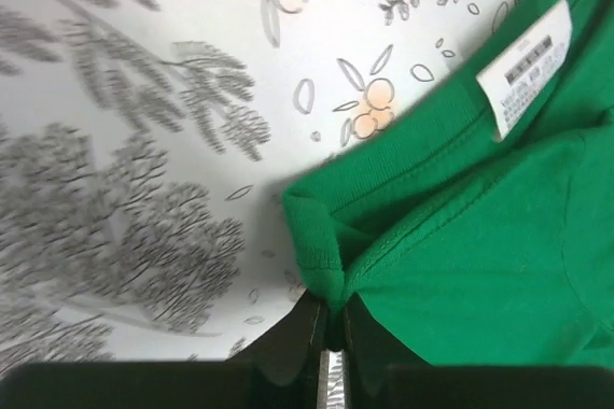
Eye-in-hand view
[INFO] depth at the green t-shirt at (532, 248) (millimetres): 190
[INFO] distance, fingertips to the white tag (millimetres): 91
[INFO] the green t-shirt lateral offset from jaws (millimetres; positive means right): +90
